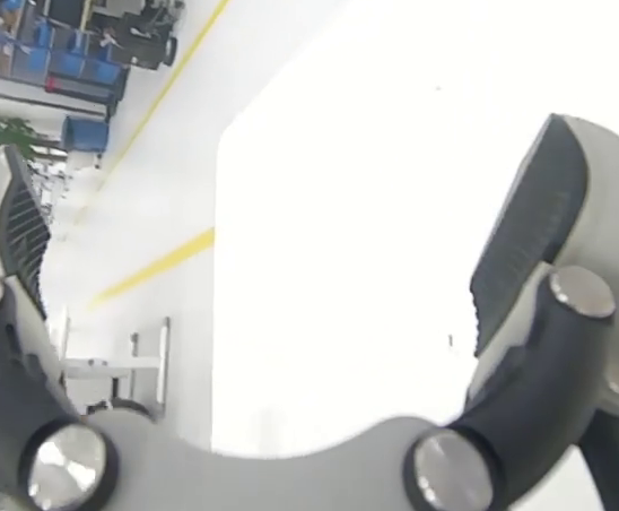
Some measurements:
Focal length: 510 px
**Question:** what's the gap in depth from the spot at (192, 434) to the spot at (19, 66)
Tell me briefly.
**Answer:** The spot at (19, 66) is farther by 1.83 meters.

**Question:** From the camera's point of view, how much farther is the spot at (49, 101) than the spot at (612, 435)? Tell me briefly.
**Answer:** Roughly 4.85 meters farther from the camera.

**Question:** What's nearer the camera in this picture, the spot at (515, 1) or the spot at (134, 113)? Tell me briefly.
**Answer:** The spot at (515, 1) is nearer.

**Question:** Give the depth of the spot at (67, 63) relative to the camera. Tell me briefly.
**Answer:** Roughly 4.66 meters.

